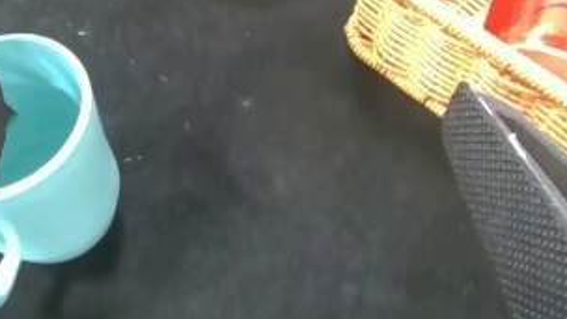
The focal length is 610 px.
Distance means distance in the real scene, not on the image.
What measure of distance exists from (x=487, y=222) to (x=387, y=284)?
0.606 feet

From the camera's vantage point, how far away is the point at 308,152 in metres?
0.33

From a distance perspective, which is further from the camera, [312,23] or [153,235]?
[312,23]

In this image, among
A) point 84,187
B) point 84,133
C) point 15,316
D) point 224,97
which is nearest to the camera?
point 84,133

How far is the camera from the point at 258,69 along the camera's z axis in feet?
1.17

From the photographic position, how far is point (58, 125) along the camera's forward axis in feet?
0.95

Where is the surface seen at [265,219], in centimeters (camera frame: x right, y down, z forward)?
(-1.0, 3.0, 31.1)

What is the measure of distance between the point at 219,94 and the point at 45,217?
13.7 cm

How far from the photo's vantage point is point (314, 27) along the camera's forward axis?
0.37m

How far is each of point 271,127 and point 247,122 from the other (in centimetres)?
1.4

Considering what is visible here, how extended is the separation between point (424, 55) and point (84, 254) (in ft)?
0.66

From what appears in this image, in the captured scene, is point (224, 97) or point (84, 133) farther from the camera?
point (224, 97)

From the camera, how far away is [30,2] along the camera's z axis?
1.248 feet

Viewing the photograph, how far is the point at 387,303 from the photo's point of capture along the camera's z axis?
29.2 cm

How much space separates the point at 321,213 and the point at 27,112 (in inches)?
6.09

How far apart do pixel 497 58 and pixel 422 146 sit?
0.07 metres

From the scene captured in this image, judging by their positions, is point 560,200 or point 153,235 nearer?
point 560,200

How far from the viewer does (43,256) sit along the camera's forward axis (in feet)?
0.90

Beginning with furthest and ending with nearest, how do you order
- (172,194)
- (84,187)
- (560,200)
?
1. (172,194)
2. (84,187)
3. (560,200)

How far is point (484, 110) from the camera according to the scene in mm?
119

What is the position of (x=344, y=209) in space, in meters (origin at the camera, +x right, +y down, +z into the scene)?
(0.029, 0.025, 0.315)

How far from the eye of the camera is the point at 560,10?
30.4 cm

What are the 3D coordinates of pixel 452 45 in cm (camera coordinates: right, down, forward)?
(7.8, -5.4, 30.0)
